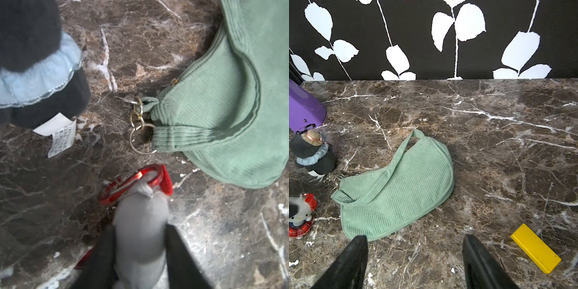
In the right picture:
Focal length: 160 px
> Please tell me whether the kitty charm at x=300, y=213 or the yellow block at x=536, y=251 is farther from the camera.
The more distant is the kitty charm.
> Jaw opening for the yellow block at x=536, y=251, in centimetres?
Something like 3.1 cm.
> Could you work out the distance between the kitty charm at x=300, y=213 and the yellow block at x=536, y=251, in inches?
It comes to 16.7 in.
